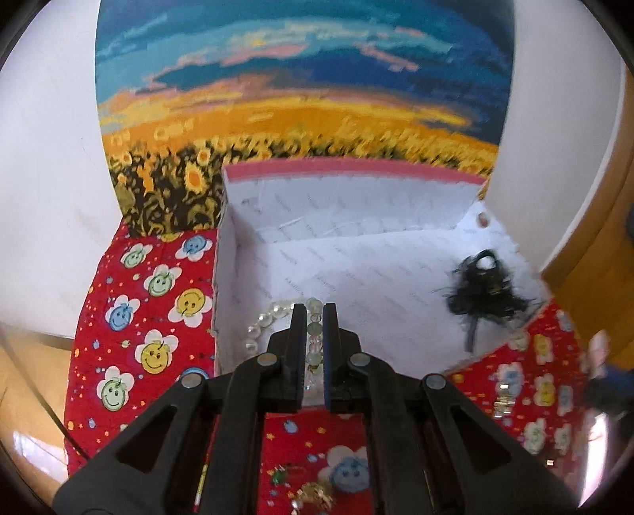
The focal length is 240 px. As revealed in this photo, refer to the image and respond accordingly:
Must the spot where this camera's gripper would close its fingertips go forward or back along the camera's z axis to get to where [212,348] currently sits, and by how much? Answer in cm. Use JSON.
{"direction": "forward", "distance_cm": 2.9}

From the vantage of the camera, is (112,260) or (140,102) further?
(112,260)

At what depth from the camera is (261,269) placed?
0.213 metres

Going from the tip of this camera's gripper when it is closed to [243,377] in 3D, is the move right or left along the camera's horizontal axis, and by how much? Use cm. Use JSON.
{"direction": "left", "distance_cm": 2.2}

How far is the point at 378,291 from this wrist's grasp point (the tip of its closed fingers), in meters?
0.092

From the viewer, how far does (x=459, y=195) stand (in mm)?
232

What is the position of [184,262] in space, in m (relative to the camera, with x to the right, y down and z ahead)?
(-0.127, 0.010, 0.216)

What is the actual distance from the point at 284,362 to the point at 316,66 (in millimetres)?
222

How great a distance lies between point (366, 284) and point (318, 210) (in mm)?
81

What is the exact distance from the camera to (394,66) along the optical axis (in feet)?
0.572

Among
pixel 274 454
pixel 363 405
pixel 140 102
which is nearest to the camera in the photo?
pixel 363 405

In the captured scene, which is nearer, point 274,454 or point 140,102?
point 274,454

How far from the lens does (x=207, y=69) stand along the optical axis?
15.0 centimetres

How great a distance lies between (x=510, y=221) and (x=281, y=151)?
52.8 cm

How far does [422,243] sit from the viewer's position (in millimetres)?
253

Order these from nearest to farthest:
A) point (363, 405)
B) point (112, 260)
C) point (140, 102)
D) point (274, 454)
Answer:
1. point (363, 405)
2. point (274, 454)
3. point (140, 102)
4. point (112, 260)

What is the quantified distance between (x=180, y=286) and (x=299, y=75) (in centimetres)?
21.6

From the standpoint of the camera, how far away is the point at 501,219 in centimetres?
40.9

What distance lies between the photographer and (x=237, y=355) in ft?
0.476

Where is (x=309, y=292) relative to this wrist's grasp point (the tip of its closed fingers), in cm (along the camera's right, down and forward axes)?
(-0.3, -0.2, 6.8)

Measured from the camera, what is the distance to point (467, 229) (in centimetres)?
26.1

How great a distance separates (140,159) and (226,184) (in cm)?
11.0

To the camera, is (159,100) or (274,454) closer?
(274,454)

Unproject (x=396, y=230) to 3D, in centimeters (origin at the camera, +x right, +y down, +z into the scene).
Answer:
(9.4, -2.5, 26.2)

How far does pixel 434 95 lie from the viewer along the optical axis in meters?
0.197

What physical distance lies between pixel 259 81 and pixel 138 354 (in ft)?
0.814

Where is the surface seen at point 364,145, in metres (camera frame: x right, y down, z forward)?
(0.052, -0.108, 0.227)
